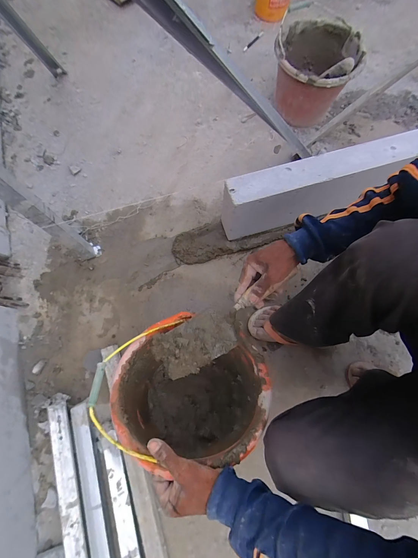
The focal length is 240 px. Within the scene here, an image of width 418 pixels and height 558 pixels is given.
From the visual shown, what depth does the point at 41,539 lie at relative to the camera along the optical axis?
55.5cm

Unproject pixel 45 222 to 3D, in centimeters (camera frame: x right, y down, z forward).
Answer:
(-36.5, -12.6, 53.1)

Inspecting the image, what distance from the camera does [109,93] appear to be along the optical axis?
95.7 cm

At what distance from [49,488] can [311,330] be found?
28.76 inches

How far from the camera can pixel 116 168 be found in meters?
0.849

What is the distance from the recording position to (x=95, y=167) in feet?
2.801

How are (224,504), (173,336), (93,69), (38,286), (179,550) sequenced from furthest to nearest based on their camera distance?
(93,69) > (38,286) > (179,550) > (173,336) > (224,504)

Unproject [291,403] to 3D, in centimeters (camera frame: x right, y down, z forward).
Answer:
(21.6, 32.7, 62.7)

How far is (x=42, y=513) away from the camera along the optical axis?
56.2 cm

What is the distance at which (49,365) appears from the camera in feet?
2.154

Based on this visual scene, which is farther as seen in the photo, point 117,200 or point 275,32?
point 275,32

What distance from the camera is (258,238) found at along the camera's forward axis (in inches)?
29.15

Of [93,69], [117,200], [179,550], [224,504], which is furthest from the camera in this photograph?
[93,69]

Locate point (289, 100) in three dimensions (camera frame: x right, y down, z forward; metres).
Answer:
(0.260, -0.577, 0.769)

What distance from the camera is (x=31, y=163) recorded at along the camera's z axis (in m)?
0.850

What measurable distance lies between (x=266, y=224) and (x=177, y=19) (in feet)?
1.620

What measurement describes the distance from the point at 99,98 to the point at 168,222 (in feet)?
2.070

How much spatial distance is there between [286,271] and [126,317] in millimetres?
493

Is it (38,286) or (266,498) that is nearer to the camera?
(266,498)

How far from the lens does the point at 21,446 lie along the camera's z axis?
57.4 cm

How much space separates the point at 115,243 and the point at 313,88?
770 millimetres

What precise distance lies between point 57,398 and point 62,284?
0.318m

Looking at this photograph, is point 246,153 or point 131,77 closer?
point 246,153
